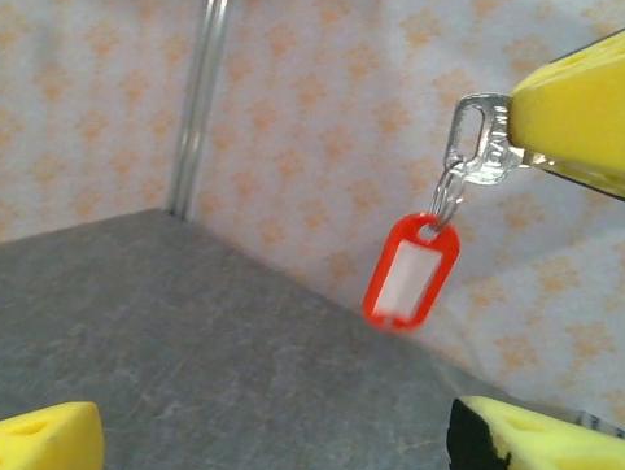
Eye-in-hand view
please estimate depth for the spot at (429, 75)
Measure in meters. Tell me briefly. Seen from the camera, the spot at (429, 75) lies at a depth of 0.718 m.
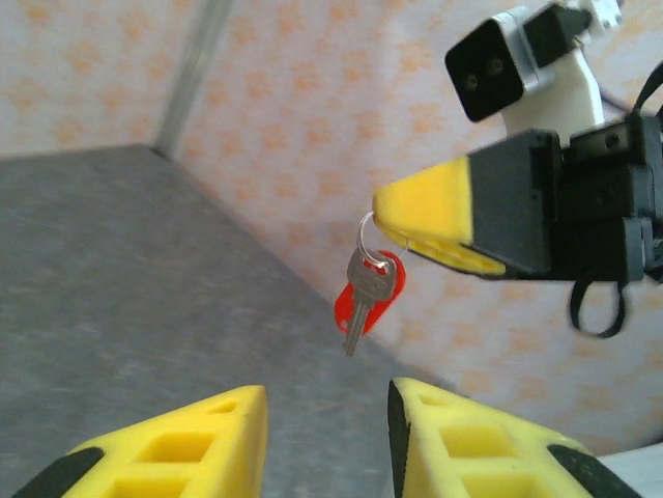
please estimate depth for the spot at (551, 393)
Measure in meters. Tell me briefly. Seen from the camera, the spot at (551, 393) lies at a depth of 0.687 m.
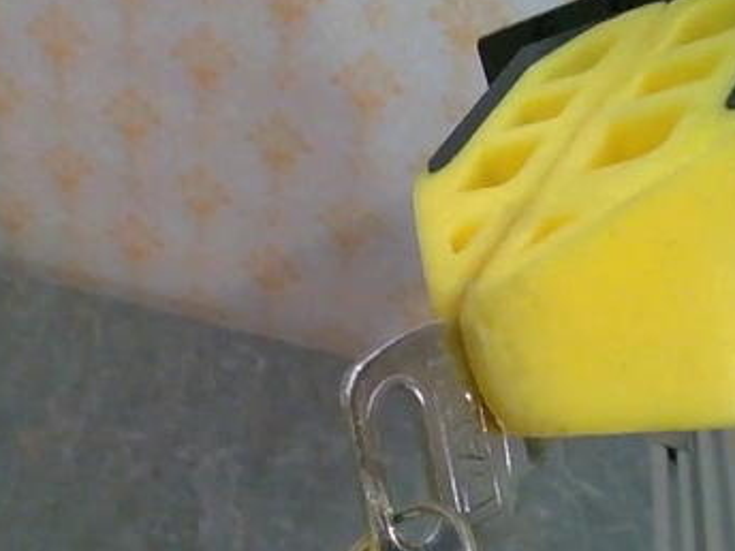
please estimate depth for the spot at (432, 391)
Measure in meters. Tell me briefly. Seen from the camera, the spot at (432, 391) lies at a depth of 0.084 m.
